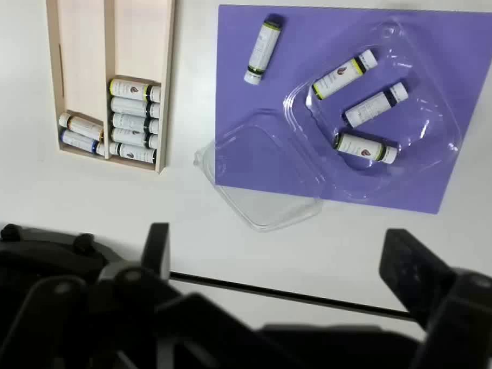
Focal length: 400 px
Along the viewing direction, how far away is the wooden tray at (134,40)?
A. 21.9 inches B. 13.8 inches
A. 21.9 inches

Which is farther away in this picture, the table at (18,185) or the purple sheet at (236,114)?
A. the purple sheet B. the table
B. the table

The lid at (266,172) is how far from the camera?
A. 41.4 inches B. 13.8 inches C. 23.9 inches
C. 23.9 inches

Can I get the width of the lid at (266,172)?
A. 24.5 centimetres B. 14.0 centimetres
B. 14.0 centimetres

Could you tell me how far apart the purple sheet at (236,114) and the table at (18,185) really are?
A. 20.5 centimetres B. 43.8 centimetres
B. 43.8 centimetres

